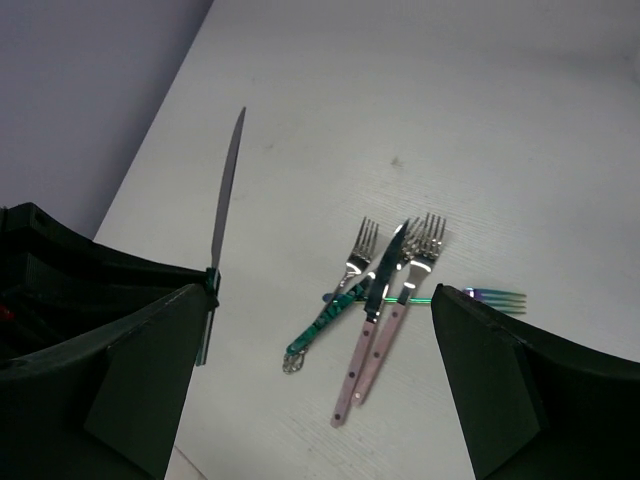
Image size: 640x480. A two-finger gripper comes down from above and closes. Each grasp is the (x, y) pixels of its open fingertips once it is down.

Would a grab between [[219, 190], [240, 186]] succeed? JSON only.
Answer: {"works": true}

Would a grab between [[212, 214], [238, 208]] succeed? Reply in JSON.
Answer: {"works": true}

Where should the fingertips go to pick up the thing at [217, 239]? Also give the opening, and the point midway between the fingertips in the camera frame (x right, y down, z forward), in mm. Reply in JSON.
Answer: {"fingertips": [[214, 187], [246, 189]], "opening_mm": 62, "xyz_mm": [-126, -73, 574]}

